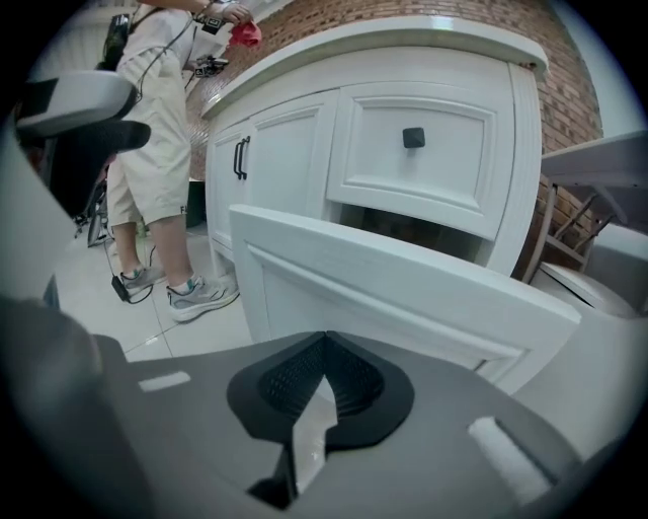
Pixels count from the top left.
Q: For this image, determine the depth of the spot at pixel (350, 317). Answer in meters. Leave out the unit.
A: 0.11
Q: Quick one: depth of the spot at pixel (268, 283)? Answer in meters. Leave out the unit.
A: 0.14
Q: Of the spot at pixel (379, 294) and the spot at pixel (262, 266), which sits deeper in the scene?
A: spot at pixel (262, 266)
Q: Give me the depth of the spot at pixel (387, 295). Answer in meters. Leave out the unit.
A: 0.09
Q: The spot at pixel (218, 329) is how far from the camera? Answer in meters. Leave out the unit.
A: 0.45
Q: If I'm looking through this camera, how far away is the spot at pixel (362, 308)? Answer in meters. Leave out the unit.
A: 0.10
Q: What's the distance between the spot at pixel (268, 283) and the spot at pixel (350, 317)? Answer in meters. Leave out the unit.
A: 0.08
